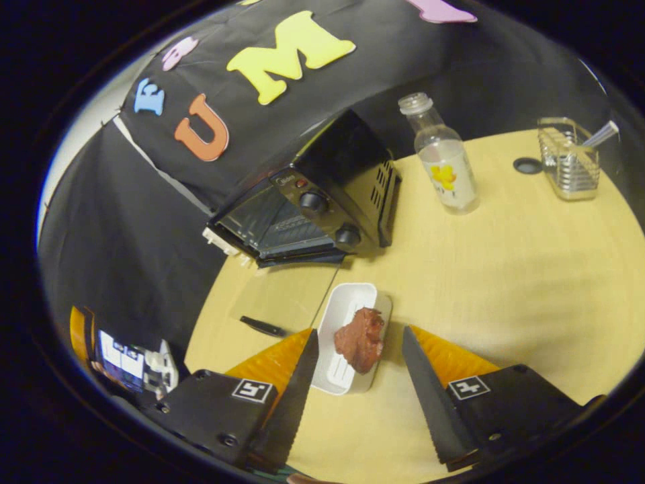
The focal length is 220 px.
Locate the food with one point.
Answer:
(360, 340)

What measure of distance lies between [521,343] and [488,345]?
0.037m

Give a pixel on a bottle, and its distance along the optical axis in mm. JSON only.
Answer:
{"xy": [442, 158], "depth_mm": 206}

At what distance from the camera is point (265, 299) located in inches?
19.04

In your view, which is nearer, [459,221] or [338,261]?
[459,221]

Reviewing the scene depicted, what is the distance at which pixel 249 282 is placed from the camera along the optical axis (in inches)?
23.92

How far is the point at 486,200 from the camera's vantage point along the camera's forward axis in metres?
0.249

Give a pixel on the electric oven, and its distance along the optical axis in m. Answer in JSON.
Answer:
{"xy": [314, 202], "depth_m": 0.245}

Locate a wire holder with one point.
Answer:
(568,162)

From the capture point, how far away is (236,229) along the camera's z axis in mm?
496

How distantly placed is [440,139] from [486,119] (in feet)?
1.145

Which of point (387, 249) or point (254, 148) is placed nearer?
point (387, 249)

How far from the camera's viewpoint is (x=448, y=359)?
8.3 centimetres

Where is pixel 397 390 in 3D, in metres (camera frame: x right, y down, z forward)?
(0.074, 0.187, 0.172)

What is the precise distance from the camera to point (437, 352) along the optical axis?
0.093 metres

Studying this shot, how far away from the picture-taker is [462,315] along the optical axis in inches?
7.27

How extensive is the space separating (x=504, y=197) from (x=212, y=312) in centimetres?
94.8

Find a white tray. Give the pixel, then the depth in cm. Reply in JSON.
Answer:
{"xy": [347, 310], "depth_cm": 27.9}

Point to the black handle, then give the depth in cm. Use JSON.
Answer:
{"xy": [263, 328], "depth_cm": 32.0}

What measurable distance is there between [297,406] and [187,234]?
1.152m

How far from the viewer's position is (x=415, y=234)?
30.7 cm

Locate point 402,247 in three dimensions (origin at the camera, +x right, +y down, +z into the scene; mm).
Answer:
(120, 8, 310)

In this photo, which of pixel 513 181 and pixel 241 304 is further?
pixel 241 304
